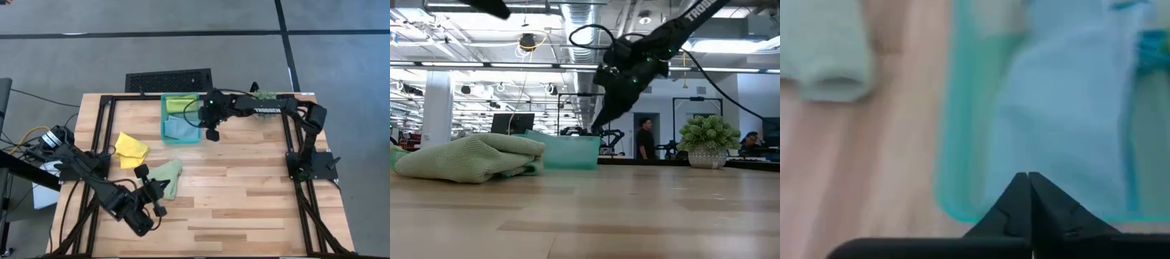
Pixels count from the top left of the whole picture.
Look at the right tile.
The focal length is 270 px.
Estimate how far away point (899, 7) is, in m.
0.27
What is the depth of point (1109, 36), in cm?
16.8
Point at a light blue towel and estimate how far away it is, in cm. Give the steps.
Location: (1072, 94)
Opposite edges: (998, 92), (1127, 105)
Apparent size = sqrt((1127 - 998)^2 + (105 - 92)^2) = 130 px
Actual size ≈ 8.6 cm
Depth = focal length * actual size / apparent size = 270 * 8.6 / 130 = 17.9 cm
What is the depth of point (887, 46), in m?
0.25
